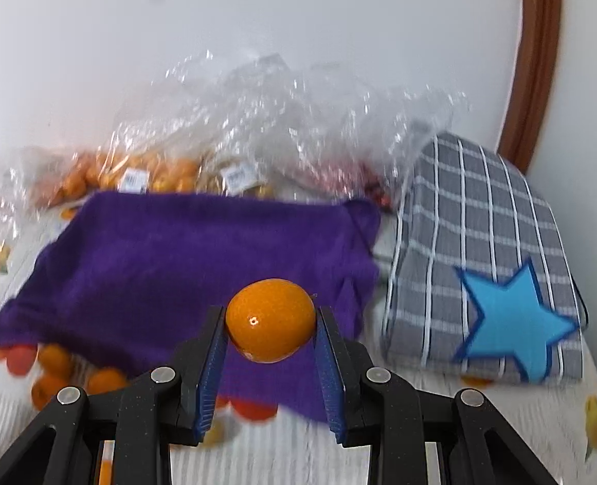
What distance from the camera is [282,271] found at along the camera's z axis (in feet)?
1.062

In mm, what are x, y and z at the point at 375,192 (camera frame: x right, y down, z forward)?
(95, -61, 376)

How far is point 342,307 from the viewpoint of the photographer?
26.1cm

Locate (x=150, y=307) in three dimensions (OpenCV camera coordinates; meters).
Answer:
(-0.142, 0.064, 0.280)

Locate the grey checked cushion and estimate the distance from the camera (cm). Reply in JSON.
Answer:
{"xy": [475, 234], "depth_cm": 32.9}

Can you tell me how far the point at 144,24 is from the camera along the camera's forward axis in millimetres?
357

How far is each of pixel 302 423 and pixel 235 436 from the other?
0.051m

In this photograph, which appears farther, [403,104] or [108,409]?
[403,104]

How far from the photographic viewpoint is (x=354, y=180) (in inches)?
14.85

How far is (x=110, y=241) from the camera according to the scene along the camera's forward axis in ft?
1.120

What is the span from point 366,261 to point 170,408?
0.794 feet

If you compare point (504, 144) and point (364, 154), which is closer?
point (364, 154)

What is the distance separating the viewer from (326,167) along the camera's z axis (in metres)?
0.393

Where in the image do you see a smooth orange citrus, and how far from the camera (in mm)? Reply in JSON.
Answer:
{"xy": [270, 319], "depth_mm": 103}

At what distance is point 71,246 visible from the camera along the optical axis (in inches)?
12.12

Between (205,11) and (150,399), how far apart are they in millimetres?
488

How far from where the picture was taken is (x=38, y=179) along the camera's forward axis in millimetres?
350

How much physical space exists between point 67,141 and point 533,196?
79.3 centimetres

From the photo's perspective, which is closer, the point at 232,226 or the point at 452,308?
the point at 452,308
